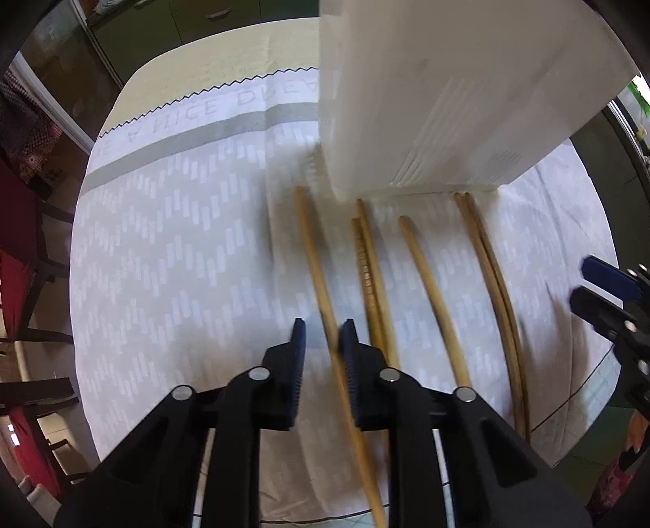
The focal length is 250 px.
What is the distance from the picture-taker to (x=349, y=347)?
0.100m

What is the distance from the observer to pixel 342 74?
0.061 metres

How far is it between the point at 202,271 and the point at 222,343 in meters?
0.043

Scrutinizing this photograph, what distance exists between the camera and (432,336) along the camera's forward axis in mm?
130

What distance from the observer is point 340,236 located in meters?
0.139

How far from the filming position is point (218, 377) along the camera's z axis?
121mm

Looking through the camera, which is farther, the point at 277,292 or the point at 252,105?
the point at 252,105

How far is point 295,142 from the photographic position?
0.152 m

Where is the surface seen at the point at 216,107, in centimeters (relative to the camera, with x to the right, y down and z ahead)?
(-8.7, -13.0, 16.0)

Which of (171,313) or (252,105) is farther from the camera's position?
(252,105)

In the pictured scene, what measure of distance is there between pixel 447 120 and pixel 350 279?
0.092 metres

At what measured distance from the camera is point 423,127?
7.7 cm

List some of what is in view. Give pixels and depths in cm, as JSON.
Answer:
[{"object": "patterned tablecloth", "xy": [183, 244], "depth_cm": 13.6}]

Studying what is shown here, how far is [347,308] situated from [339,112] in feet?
0.310

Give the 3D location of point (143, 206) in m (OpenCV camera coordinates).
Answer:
(-0.127, -0.042, 0.140)

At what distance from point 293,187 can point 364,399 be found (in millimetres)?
120

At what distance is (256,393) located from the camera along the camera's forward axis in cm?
7.2

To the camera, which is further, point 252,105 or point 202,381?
point 252,105
